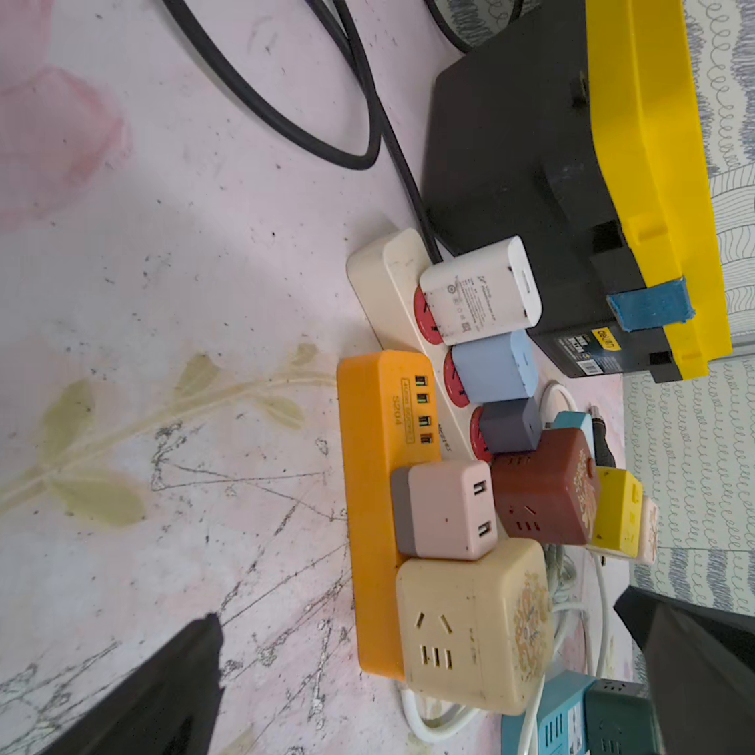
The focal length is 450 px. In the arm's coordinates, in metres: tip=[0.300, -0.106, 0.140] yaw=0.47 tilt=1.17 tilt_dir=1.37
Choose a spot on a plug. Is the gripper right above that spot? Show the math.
Plug: at (444, 507)
Where the gripper would land: (158, 609)
Gap right in the picture: about 0.088 m
Gap up in the picture: about 0.037 m
Picture right, in the arm's axes = (cos(yaw), sin(yaw)) = (cos(0.47), sin(0.47)) = (0.892, 0.453)
Picture up, in the arm's axes = (-sin(yaw), cos(yaw)) = (-0.453, 0.892)
Move = gap right * picture right + gap up * picture up = 0.088 * (0.892, 0.453) + 0.037 * (-0.453, 0.892) = (0.062, 0.073) m
New position = tip + move = (0.300, -0.106) + (0.062, 0.073) = (0.362, -0.033) m
Distance to move = sqrt(0.062^2 + 0.073^2) = 0.096 m
Lined up (within 0.02 m)? 0.096 >= 0.02, so no
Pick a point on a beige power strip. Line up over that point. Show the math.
Beige power strip: at (387, 268)
Where the gripper would land: (158, 609)
Gap right in the picture: about 0.074 m
Gap up in the picture: about 0.160 m
Picture right, in the arm's axes = (cos(yaw), sin(yaw)) = (cos(0.47), sin(0.47)) = (0.892, 0.453)
Picture up, in the arm's axes = (-sin(yaw), cos(yaw)) = (-0.453, 0.892)
Move = gap right * picture right + gap up * picture up = 0.074 * (0.892, 0.453) + 0.160 * (-0.453, 0.892) = (-0.006, 0.176) m
New position = tip + move = (0.300, -0.106) + (-0.006, 0.176) = (0.294, 0.070) m
Distance to move = sqrt((-0.006)^2 + 0.176^2) = 0.176 m
Lined up before moving (within 0.02 m)? 0.176 >= 0.02, so no
